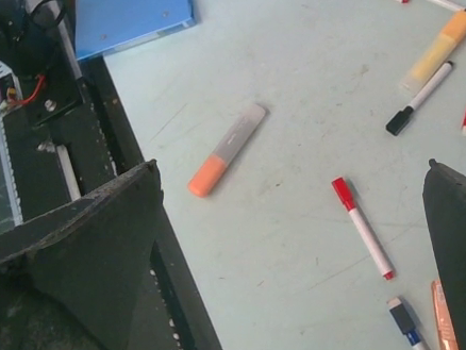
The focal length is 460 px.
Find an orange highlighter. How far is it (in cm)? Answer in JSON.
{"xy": [206, 178], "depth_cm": 47.9}
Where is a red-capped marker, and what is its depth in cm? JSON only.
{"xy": [340, 187], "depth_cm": 44.9}
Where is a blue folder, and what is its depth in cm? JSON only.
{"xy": [134, 7], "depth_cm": 62.2}
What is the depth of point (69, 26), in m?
0.66
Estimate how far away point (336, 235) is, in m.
0.44
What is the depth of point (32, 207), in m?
0.52
